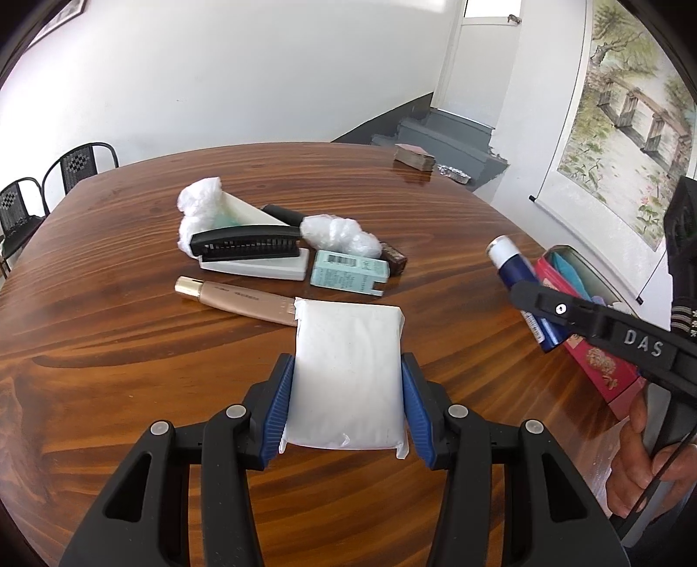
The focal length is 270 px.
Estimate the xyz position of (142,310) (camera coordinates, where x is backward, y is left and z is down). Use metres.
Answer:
(-0.191, 0.180, 0.016)

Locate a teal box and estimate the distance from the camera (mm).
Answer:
(348, 272), 236 mm

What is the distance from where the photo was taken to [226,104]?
1286 mm

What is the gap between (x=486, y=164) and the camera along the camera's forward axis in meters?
1.213

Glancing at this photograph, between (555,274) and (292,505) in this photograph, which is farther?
(555,274)

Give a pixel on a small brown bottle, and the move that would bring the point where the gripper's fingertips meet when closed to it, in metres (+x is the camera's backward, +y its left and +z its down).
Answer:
(394, 257), offset (-0.139, -0.052, -0.070)

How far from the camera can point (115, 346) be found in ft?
0.524

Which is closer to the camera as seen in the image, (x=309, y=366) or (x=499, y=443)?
(x=499, y=443)

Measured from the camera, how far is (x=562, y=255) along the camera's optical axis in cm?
33.7

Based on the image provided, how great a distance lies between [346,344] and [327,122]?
1.954 metres

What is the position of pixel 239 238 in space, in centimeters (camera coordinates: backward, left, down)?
(-22.1, 9.1, -4.8)

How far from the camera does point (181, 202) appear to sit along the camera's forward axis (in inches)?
8.92

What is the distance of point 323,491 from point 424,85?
7.796ft

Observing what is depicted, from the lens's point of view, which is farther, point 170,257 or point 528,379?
point 170,257

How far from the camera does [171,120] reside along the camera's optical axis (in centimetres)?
119.3

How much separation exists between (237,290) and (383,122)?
2.062 metres

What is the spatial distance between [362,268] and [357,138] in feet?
6.364

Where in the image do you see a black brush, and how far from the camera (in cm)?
(245, 244), 22.7 cm

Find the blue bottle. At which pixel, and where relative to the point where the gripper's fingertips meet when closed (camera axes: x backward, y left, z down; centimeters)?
(512, 271), offset (-2.9, -11.7, -5.0)

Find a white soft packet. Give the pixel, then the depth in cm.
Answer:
(348,340), 12.0 cm

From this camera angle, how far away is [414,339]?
22.0 cm

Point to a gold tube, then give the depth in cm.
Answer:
(235, 299), 20.6 cm

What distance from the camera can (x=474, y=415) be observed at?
71 mm
